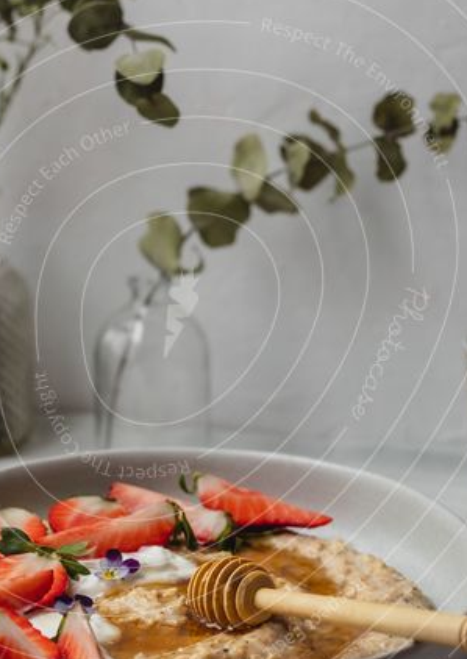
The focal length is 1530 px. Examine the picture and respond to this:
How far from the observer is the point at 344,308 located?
3.40ft

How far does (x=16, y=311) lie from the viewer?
103 centimetres

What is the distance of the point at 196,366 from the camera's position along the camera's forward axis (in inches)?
40.3

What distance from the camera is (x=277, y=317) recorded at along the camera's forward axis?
1.06 m

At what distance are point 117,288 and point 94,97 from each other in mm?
137

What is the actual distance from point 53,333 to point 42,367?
1.1 inches

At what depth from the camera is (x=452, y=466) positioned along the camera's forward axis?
40.0 inches

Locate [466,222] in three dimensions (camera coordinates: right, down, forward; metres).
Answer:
(0.15, -0.07, 1.00)

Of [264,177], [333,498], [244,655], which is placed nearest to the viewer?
[244,655]

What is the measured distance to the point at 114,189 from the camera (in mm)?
1070

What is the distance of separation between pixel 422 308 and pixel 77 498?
1.07 feet

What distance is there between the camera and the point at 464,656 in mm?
659

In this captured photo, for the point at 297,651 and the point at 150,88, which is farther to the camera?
the point at 150,88

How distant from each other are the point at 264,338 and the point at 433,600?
0.36 m

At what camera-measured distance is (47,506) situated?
2.69ft

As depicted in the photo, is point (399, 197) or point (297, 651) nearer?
point (297, 651)

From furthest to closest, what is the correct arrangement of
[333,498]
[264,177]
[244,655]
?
1. [264,177]
2. [333,498]
3. [244,655]

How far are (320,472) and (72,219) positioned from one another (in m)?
0.35

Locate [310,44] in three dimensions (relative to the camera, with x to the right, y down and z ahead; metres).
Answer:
(0.05, -0.19, 1.01)

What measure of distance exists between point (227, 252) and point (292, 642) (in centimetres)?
44

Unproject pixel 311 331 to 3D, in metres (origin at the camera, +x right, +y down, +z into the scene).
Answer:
(0.05, 0.00, 1.05)

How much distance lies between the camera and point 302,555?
2.49 feet
